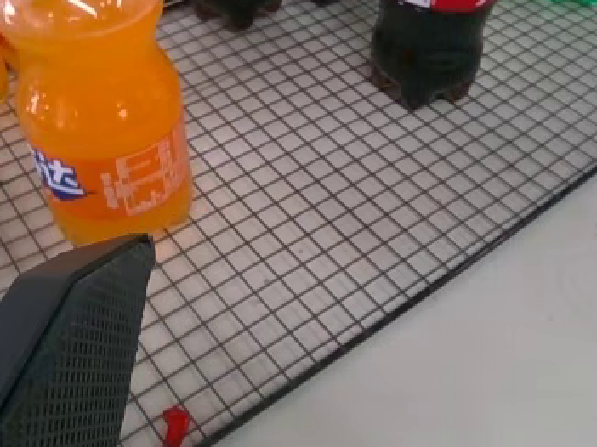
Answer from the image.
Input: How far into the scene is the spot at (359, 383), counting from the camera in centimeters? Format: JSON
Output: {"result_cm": 25.7}
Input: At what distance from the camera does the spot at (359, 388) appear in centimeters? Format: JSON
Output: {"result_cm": 25.6}
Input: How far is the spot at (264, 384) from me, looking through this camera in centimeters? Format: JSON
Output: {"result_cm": 25.6}
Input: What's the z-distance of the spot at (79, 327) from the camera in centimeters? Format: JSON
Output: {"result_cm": 7.8}
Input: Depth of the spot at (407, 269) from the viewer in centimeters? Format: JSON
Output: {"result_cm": 29.3}
